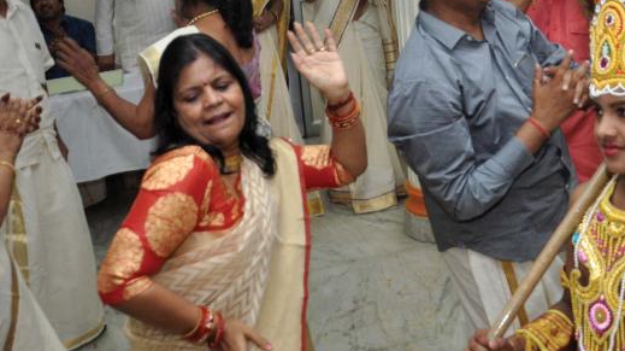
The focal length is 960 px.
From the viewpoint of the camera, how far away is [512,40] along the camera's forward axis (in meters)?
2.52

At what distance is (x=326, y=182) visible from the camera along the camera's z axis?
233 centimetres

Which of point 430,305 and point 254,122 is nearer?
point 254,122

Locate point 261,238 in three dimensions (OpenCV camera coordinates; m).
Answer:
(-0.11, 0.14, 2.13)

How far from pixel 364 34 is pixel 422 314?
224 centimetres

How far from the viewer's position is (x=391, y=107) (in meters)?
2.42

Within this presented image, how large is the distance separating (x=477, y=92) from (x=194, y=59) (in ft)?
2.35

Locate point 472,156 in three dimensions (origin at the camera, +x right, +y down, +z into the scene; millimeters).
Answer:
(393, -47, 2345)

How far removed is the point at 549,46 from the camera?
8.76 ft

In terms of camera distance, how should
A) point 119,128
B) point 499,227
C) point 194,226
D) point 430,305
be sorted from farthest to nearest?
point 119,128 > point 430,305 > point 499,227 > point 194,226

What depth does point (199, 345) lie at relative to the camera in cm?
207

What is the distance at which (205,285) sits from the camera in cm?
207

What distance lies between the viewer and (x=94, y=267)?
13.6 ft

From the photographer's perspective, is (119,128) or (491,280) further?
(119,128)

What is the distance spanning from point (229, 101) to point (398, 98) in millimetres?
472

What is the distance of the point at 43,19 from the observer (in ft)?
20.0

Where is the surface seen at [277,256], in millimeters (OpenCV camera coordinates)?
(-80, 185, 2199)

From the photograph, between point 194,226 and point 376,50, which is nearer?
point 194,226

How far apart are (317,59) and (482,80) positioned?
0.45 metres

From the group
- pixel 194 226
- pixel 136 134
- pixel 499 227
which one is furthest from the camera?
pixel 136 134

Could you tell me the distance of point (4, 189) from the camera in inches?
99.8

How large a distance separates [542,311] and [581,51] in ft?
2.91

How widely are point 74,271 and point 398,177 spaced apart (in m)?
2.46
